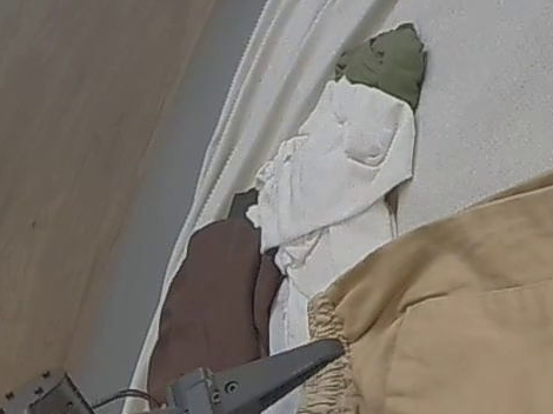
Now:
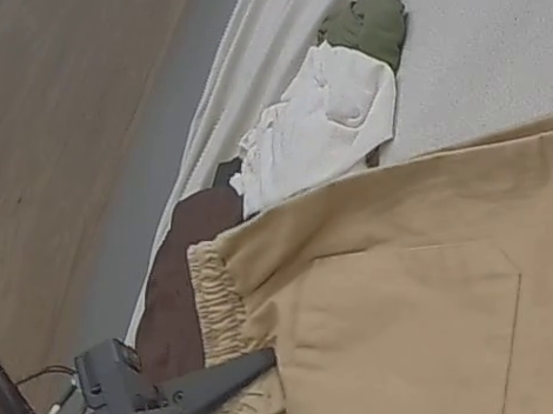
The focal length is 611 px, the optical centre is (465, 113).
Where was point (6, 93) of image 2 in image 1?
[22, 116]
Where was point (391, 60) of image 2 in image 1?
[410, 99]
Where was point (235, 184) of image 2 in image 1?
[252, 215]
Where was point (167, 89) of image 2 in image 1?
[182, 116]
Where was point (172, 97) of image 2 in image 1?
[187, 123]
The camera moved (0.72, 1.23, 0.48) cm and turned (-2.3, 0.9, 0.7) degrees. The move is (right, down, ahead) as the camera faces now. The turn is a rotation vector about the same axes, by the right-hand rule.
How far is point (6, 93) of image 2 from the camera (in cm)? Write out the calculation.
In image 1: (22, 116)
Lens distortion: too large to triangulate
Depth by eye: about 84.8 cm
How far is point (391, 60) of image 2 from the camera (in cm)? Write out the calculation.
In image 1: (410, 99)
Lens distortion: small
With the camera's turn undone = (410, 99) rotated by (2.3, -0.9, -0.7) degrees = (400, 75)
Parallax in y = 75 - 60 = 15 px
Pixels from centre = 75 - 113 = -38 px
Depth = (focal length * move down - pixels from centre * move ahead) / parallax = (611 * 1.23 - (-38) * 0.48) / 15 = (751.53 - (-18.24)) / 15 = 769.77 / 15 = 51.3 cm
